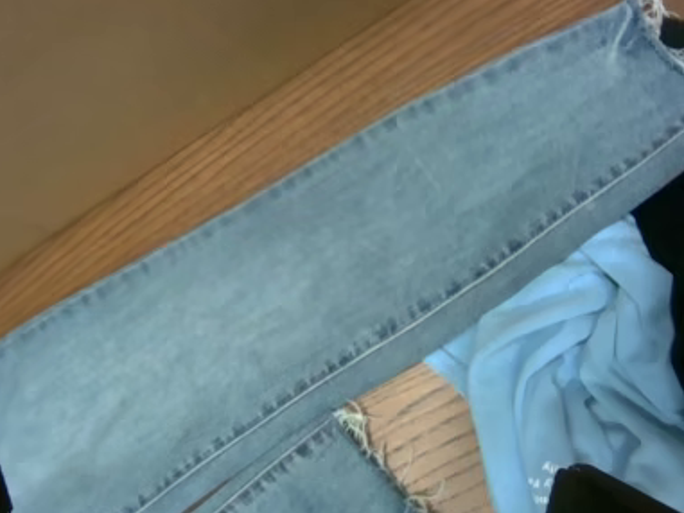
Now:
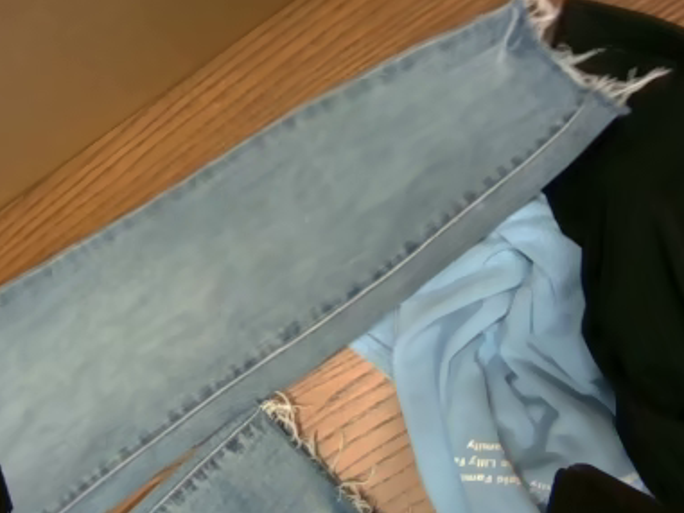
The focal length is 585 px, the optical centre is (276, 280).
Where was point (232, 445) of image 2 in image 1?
[302, 450]
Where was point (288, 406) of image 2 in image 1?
[359, 415]
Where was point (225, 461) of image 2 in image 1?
[294, 466]
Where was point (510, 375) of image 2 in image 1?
[590, 400]
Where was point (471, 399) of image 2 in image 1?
[548, 420]
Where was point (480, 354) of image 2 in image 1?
[558, 376]
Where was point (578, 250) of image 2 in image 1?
[669, 276]
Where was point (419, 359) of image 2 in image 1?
[495, 377]
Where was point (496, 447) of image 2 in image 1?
hidden
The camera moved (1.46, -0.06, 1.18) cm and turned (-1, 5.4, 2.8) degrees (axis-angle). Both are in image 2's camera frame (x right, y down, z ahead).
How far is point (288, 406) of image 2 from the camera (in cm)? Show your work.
Same point in image 1: (359, 415)
Lens distortion: small
With the camera's turn undone = (359, 415) rotated by (1, -5.4, -2.8) degrees = (309, 400)
Shift in x = 309 − 288 = 21 px
Pixels from centre = 309 − 276 = 33 px
Depth = (focal length × move right − pixels from centre × move ahead) ÷ shift = (585 × 1.46 − 33 × 1.18) ÷ 21 = (854.1 − 38.94) ÷ 21 = 815.16 ÷ 21 = 38.8 cm
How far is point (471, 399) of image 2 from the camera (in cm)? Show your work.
Same point in image 1: (548, 420)
Lens distortion: small
With the camera's turn undone = (548, 420) rotated by (1, -5.4, -2.8) degrees = (489, 393)
Shift in x = 489 − 471 = 18 px
Pixels from centre = 489 − 276 = 213 px
Depth = (focal length × move right − pixels from centre × move ahead) ÷ shift = (585 × 1.46 − 213 × 1.18) ÷ 18 = (854.1 − 251.34) ÷ 18 = 602.76 ÷ 18 = 33.5 cm
